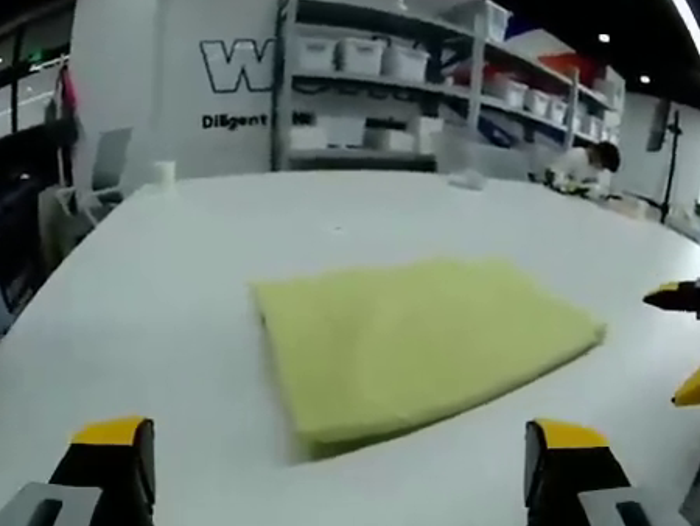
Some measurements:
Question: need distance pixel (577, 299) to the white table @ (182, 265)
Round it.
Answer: About 56 cm apart.

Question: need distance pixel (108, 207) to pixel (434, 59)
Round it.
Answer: About 303 cm apart.

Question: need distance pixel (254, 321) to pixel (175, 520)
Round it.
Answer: About 21 cm apart.

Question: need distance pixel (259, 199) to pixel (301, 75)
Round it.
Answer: About 158 cm apart.

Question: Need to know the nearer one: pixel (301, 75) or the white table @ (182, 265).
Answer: Going with the white table @ (182, 265).

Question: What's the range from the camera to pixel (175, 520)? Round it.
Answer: 12 cm, roughly.

